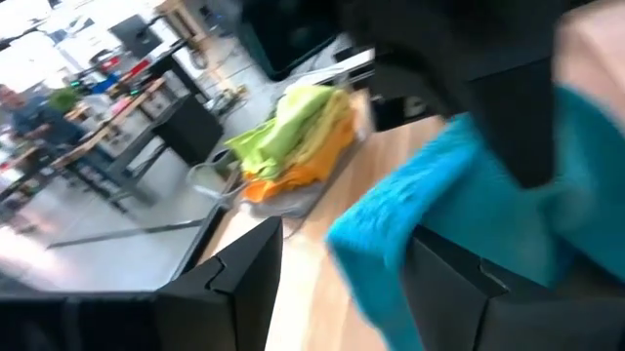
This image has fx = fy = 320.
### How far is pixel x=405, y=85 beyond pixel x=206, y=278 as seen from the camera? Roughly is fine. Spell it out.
sixty-seven millimetres

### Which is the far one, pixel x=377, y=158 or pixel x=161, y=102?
pixel x=161, y=102

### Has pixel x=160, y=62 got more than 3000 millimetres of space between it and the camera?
yep

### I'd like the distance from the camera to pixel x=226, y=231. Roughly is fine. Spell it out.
five hundred twenty millimetres

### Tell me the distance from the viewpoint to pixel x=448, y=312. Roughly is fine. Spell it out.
seventy-one millimetres

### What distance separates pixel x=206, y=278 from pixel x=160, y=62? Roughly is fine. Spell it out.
four thousand five hundred fifty-seven millimetres

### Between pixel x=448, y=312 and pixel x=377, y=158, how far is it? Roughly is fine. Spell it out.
three hundred eighty-five millimetres

